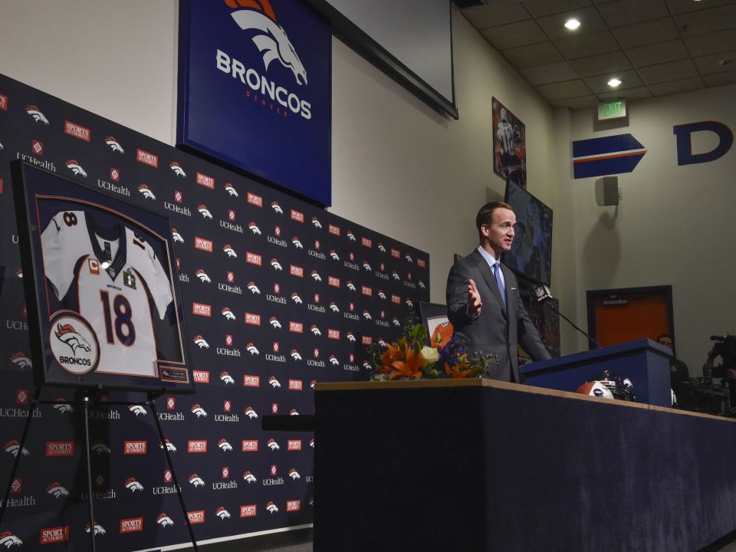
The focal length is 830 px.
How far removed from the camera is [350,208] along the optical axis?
5774 mm

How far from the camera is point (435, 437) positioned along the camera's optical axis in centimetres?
152

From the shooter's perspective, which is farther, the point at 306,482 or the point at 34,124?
the point at 306,482

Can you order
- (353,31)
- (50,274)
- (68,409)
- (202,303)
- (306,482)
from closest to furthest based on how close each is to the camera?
(50,274), (68,409), (202,303), (306,482), (353,31)

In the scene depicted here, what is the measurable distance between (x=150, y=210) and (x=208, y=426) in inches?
51.7

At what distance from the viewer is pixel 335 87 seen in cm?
572

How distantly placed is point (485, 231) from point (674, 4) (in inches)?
213

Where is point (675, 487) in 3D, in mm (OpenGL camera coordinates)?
(929, -637, -2496)

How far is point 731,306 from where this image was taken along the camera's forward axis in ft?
30.6

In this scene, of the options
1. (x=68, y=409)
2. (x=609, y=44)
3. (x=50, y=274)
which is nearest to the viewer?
(x=50, y=274)

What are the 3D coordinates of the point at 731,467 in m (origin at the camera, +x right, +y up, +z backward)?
(1.51, -0.80, -3.44)

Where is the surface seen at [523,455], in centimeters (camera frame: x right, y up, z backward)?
(29, -34, -157)

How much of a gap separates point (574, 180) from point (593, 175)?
0.24 meters

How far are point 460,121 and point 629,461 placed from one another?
5.92 metres

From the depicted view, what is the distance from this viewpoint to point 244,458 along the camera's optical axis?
4.32 m

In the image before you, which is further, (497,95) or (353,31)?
(497,95)

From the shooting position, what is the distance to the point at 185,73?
4184 millimetres

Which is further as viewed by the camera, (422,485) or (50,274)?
(50,274)

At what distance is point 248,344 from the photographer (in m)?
4.45

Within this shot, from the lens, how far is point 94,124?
3640mm

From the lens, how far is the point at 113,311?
287cm

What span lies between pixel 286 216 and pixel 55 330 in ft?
7.94

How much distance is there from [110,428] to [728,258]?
7943 millimetres
